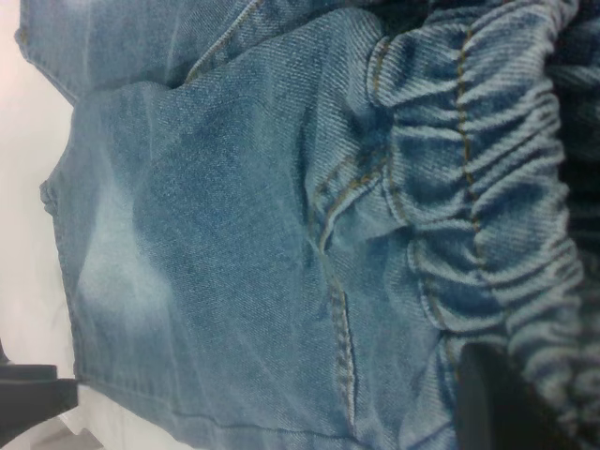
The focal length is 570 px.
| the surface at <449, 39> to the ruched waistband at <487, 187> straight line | 4 cm |
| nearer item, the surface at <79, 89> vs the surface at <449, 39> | The surface at <449, 39> |
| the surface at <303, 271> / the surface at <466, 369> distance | 13 cm |
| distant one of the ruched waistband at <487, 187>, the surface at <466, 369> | The ruched waistband at <487, 187> |
